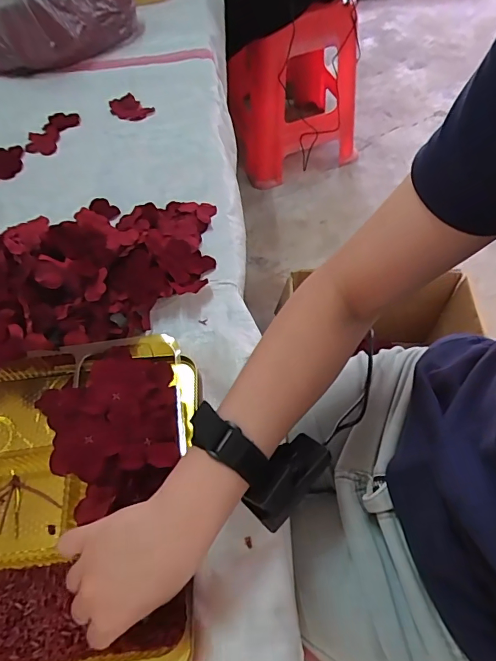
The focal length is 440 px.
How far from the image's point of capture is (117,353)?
0.42m

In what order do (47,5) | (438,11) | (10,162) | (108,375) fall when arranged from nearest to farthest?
1. (108,375)
2. (10,162)
3. (47,5)
4. (438,11)

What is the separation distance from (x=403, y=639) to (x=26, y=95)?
0.89 metres

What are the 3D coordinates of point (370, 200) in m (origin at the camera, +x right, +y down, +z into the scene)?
(0.406, -0.432, 1.447)

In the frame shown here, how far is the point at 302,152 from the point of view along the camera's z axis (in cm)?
141.2

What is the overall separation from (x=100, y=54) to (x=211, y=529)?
846 millimetres

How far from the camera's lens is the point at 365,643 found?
34.9 centimetres

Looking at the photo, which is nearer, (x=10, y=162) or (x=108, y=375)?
(x=108, y=375)

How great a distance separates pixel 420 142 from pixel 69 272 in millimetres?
1490

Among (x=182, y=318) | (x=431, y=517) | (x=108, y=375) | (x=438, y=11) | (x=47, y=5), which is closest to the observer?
(x=431, y=517)

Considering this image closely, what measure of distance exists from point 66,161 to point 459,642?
0.69m

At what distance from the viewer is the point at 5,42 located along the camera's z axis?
74.4 cm

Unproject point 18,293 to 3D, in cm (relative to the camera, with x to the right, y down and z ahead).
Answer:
(-22.2, -3.5, 42.1)

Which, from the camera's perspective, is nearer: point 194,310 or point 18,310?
point 18,310

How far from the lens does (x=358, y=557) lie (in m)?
0.36

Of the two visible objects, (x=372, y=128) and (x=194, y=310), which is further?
(x=372, y=128)

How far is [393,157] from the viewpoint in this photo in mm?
1554

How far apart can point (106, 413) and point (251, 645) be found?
207mm

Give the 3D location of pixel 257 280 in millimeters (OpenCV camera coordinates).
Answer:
(27, -147, 1282)

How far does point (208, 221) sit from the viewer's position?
21.62 inches

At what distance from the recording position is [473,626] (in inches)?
11.62

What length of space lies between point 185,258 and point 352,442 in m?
0.27

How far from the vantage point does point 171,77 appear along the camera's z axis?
725 mm
